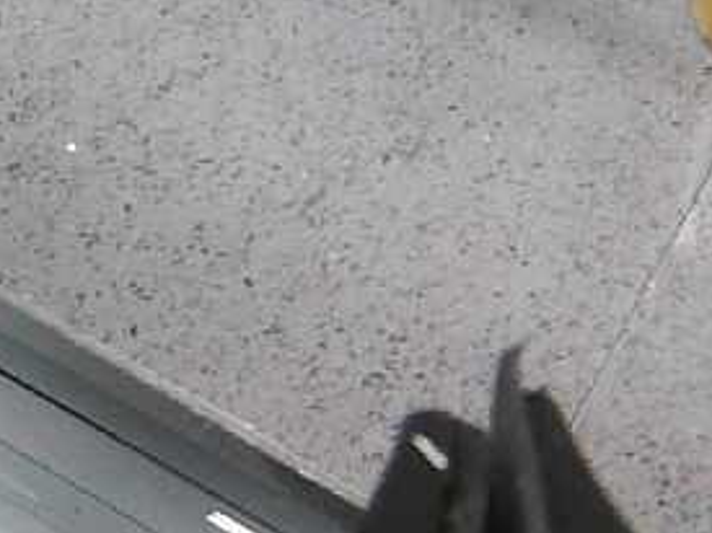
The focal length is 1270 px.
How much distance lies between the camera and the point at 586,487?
97mm

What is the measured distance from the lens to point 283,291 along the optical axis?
0.376 m

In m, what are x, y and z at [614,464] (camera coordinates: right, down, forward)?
(0.070, 0.053, 0.344)

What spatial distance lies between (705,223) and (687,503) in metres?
0.085

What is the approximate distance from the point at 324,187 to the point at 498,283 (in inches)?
2.44

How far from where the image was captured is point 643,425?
0.348 m

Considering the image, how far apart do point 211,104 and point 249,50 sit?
24mm

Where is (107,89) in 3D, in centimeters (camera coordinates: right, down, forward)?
(-8.0, -5.7, 41.4)

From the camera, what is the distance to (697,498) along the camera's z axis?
0.338 m

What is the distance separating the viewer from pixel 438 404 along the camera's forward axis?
0.356 meters

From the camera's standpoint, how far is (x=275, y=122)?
40.3 cm

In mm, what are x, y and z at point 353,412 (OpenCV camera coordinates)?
(0, 40, 357)

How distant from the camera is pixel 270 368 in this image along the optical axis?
0.366m

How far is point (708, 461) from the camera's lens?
34.2 cm

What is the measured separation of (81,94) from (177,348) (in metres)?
0.097

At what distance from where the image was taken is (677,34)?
1.336 feet
